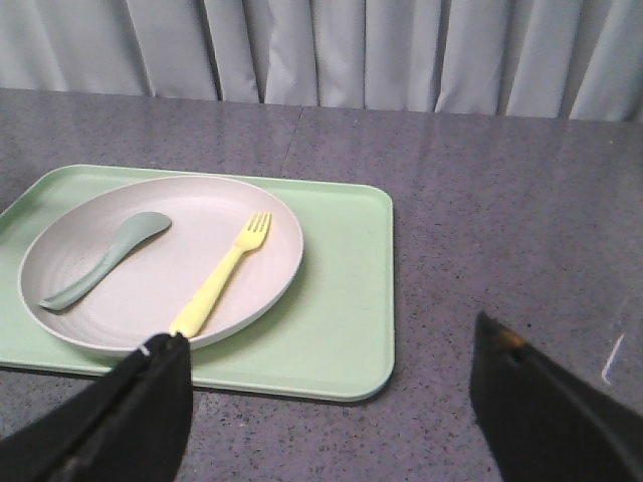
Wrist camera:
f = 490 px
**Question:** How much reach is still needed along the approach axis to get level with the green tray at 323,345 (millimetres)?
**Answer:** ~218 mm

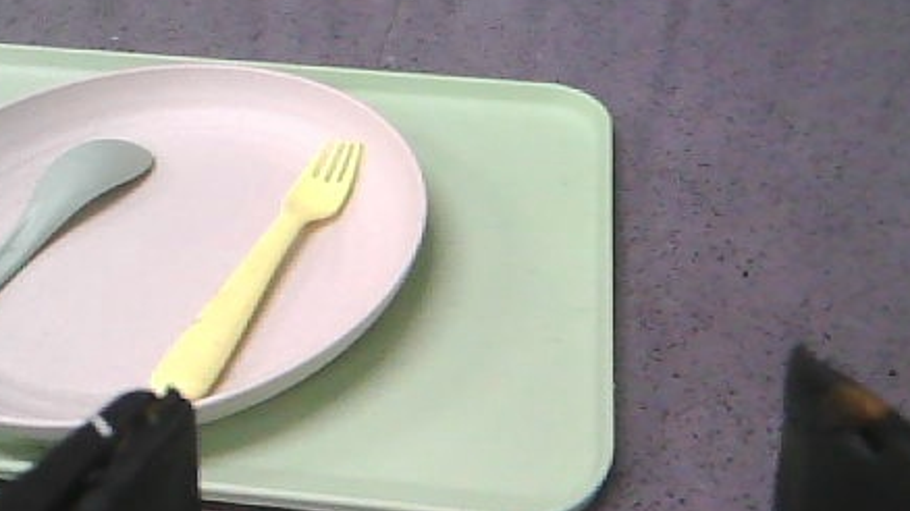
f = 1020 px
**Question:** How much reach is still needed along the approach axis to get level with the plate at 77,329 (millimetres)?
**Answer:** ~255 mm

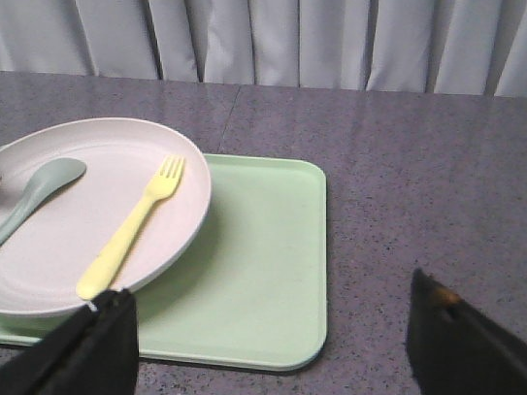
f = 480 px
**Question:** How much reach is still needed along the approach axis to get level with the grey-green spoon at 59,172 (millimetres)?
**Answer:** ~358 mm

